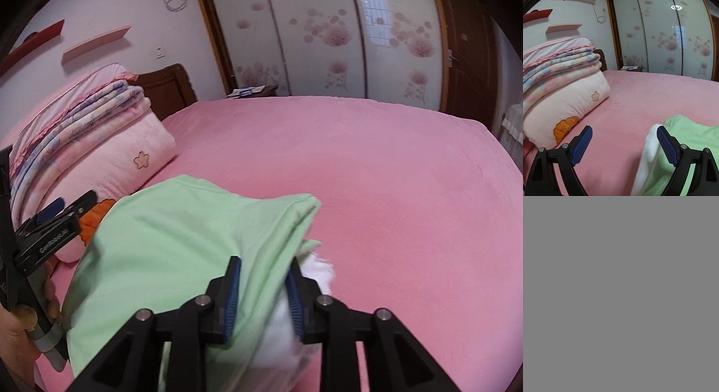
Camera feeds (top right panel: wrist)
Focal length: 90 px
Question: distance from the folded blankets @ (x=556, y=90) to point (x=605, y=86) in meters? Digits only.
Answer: 0.334

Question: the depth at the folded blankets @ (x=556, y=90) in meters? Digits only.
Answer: 0.359

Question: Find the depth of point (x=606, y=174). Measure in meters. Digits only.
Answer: 0.237

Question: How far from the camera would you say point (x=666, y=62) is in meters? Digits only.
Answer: 1.541

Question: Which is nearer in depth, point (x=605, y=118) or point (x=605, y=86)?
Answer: point (x=605, y=118)

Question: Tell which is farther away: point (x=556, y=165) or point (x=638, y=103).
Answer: point (x=638, y=103)

